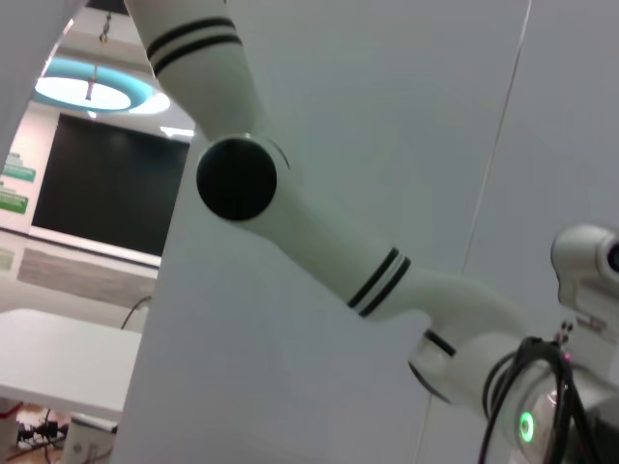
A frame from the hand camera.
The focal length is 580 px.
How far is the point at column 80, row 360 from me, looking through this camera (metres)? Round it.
1.22 metres

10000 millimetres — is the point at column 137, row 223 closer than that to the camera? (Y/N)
Y

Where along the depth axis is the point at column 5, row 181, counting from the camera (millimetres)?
4490 millimetres

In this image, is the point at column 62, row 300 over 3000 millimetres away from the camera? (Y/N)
Y

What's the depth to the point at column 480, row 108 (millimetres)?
756 millimetres

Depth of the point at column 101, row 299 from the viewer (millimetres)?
4298 millimetres

